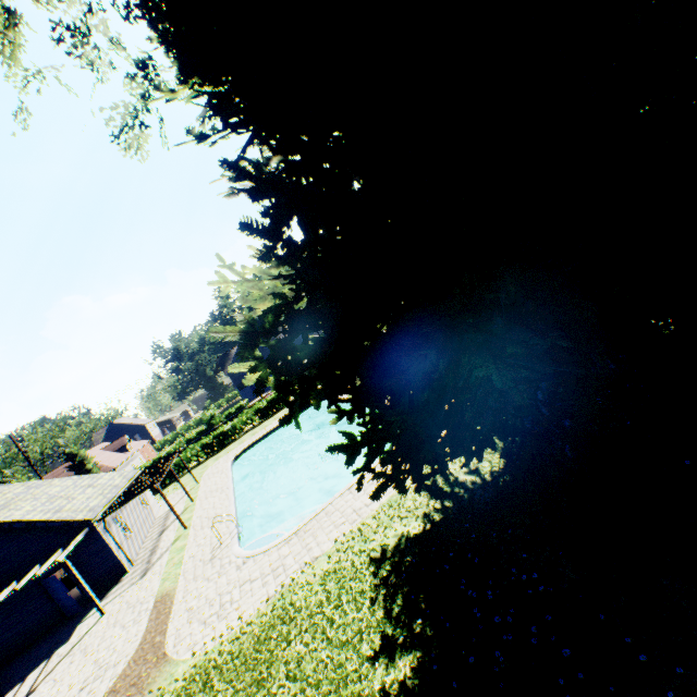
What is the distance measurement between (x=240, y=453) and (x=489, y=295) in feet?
96.9

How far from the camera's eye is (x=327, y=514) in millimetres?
12445

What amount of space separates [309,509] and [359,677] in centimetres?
1163

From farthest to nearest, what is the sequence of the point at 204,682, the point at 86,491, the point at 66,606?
the point at 86,491
the point at 66,606
the point at 204,682

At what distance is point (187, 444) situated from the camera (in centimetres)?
5103

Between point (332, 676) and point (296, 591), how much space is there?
119 inches

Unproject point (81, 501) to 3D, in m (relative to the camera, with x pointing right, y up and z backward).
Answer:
(-15.06, -8.62, -19.62)

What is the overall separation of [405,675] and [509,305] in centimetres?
651

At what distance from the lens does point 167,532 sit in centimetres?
2097

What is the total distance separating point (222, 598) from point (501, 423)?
10.6 m

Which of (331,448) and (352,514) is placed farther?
(352,514)

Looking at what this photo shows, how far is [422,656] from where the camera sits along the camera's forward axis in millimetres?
6105

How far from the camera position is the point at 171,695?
8.60 meters

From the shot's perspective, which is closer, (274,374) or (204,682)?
(274,374)

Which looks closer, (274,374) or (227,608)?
(274,374)

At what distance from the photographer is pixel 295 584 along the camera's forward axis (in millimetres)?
9883

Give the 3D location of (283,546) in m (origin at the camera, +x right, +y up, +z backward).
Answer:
(-2.25, -6.87, -12.11)

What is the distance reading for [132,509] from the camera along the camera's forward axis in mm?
22844

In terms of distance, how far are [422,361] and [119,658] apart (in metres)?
14.1

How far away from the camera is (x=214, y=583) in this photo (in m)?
12.4

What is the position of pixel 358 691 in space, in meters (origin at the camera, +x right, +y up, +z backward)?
(0.18, -6.07, -6.18)

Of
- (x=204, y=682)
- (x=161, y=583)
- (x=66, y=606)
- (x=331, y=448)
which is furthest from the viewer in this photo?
(x=66, y=606)

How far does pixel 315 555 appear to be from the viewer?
417 inches
